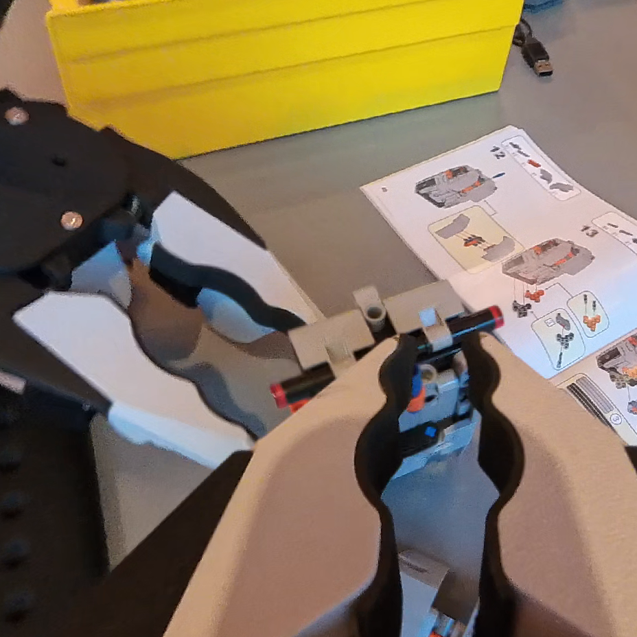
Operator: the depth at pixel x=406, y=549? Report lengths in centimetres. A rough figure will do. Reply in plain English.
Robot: The camera sees pixel x=406, y=549 at a depth of 24 centimetres.
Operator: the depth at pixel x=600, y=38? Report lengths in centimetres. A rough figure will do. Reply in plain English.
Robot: The camera sees pixel x=600, y=38 at a depth of 46 centimetres.
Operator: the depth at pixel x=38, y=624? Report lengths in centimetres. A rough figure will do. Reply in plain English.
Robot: The camera sees pixel x=38, y=624 at a depth of 23 centimetres.
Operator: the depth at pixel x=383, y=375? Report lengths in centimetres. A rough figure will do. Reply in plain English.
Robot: The camera sees pixel x=383, y=375 at a depth of 12 centimetres.
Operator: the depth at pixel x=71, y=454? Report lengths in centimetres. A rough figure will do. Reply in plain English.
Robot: The camera sees pixel x=71, y=454 at a depth of 28 centimetres.
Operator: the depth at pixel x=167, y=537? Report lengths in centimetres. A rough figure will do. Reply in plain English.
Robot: The camera sees pixel x=167, y=537 at a depth of 8 centimetres.
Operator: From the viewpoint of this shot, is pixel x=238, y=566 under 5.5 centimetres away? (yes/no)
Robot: no
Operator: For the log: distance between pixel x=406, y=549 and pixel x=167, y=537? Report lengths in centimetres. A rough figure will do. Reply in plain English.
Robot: The 3D distance between pixel x=406, y=549 and pixel x=167, y=537 comes to 18 centimetres.
